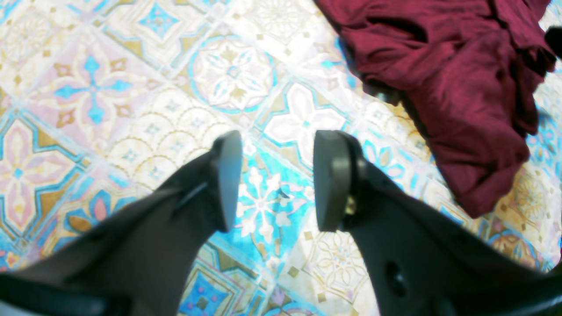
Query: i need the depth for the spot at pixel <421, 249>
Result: 6.1 centimeters
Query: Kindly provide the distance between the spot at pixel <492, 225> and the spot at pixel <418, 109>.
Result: 14.6 centimeters
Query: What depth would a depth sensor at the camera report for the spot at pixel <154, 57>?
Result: 22.0 centimeters
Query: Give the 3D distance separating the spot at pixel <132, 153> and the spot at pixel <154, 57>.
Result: 9.3 centimeters
